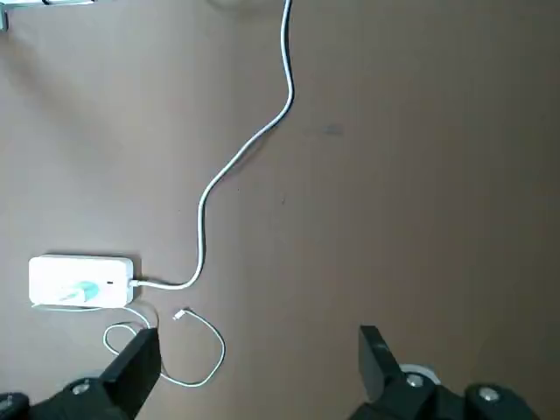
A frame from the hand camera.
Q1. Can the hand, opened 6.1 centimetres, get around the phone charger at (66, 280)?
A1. Nope.

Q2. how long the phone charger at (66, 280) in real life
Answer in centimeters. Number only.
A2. 18.7

